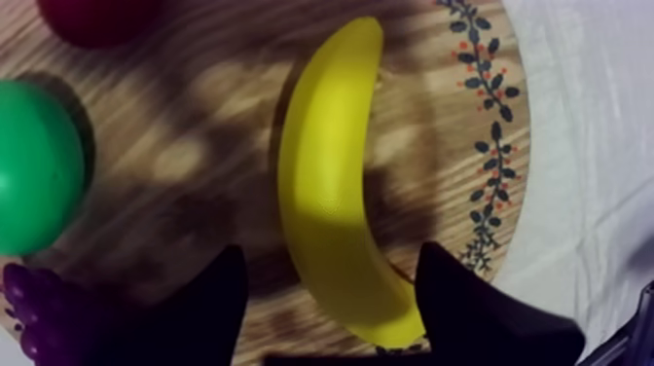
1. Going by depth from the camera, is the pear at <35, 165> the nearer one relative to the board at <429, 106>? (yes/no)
yes
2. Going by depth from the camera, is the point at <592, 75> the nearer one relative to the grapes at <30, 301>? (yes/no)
no
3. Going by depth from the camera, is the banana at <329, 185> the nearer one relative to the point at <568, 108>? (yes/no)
yes
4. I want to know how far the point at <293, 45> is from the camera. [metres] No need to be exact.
0.15 metres
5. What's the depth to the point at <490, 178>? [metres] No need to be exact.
0.18 metres
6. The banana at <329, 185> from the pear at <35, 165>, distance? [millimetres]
107 millimetres
